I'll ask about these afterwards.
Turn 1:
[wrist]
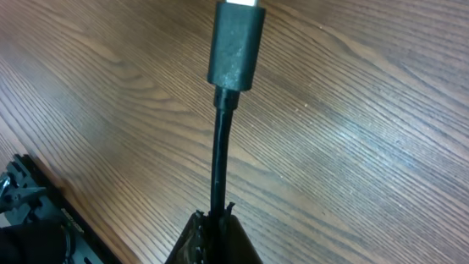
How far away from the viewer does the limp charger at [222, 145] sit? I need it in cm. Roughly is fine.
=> The range from the camera to the limp charger at [222, 145] is 9 centimeters.
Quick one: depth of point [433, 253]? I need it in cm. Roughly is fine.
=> Point [433, 253] is at a depth of 25 centimeters.
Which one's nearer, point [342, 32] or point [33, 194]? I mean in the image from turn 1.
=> Checking point [342, 32] against point [33, 194], the one with less depth is point [342, 32].
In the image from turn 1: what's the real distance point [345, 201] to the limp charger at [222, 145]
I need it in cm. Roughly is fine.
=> Between point [345, 201] and the limp charger at [222, 145], the distance is 23 centimeters.
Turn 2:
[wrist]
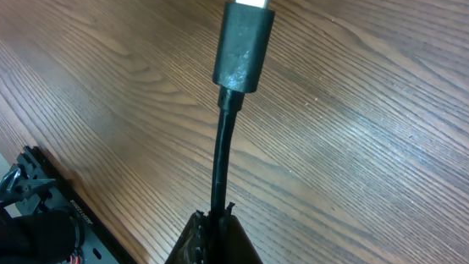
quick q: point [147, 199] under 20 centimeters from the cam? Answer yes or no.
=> No
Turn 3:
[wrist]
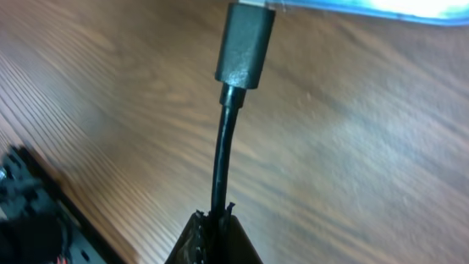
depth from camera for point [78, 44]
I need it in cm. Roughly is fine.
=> Looking through the camera, point [78, 44] is about 39 centimeters away.
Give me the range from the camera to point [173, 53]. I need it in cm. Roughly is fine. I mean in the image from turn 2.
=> The distance between the lens and point [173, 53] is 35 centimeters.
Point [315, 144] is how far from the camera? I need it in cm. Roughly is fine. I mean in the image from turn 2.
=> Relative to the camera, point [315, 144] sits at a depth of 29 centimeters.
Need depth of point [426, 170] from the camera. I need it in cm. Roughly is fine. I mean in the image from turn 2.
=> Point [426, 170] is at a depth of 26 centimeters.
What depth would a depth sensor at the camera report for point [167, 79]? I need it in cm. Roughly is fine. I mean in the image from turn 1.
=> The scene depth at point [167, 79] is 35 centimeters.
